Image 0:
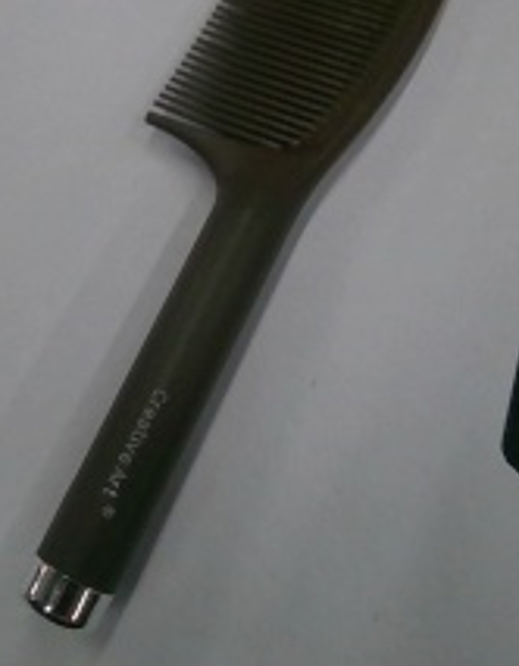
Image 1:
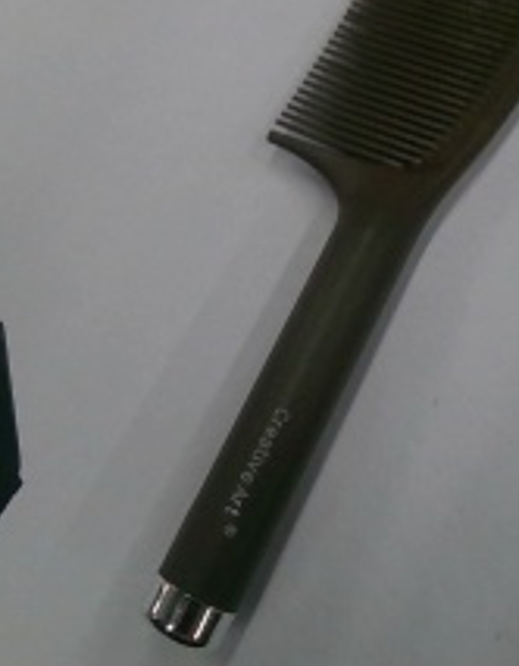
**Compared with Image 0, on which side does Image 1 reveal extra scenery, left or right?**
Left

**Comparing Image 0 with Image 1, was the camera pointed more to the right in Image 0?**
Yes

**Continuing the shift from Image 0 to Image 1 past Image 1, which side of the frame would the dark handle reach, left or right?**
Right

